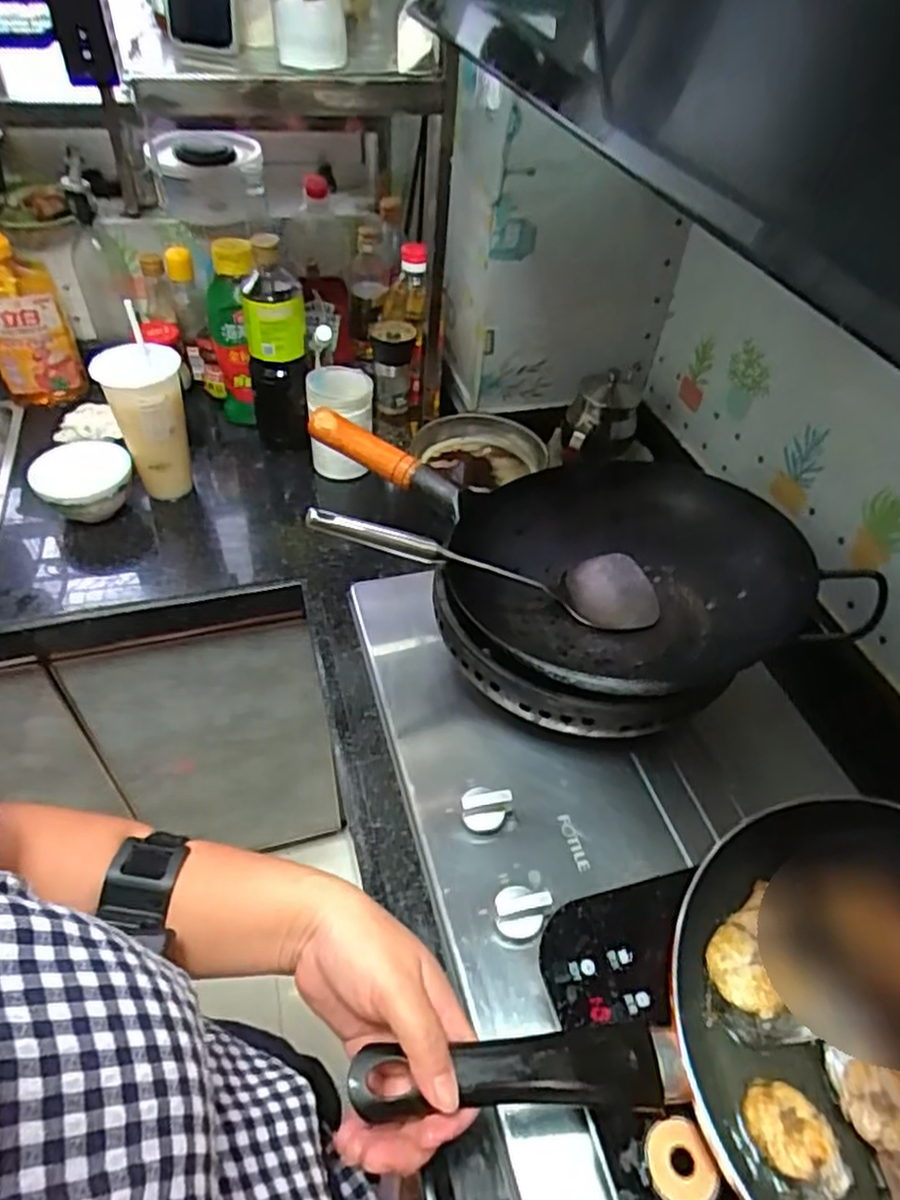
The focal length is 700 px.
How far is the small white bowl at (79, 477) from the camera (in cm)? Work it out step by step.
Opposite edges: (27, 480), (132, 480)
Actual span ≈ 12.9 cm
Span in pixels = 132 - 27 = 105 px
Distance from the camera = focal length · actual span / span in pixels = 700 · 12.9 / 105 = 86.0 cm
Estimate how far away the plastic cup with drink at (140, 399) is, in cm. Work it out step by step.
Opposite edges: (127, 299), (175, 501)
Actual span ≈ 25.4 cm
Span in pixels = √((175 - 127)² + (501 - 299)²) = 208 px
Distance from the camera = focal length · actual span / span in pixels = 700 · 25.4 / 208 = 85.5 cm
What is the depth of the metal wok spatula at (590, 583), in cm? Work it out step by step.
Opposite edges: (306, 525), (649, 579)
Actual span ≈ 33.1 cm
Span in pixels = √((649 - 306)² + (579 - 525)²) = 347 px
Distance from the camera = focal length · actual span / span in pixels = 700 · 33.1 / 347 = 66.8 cm
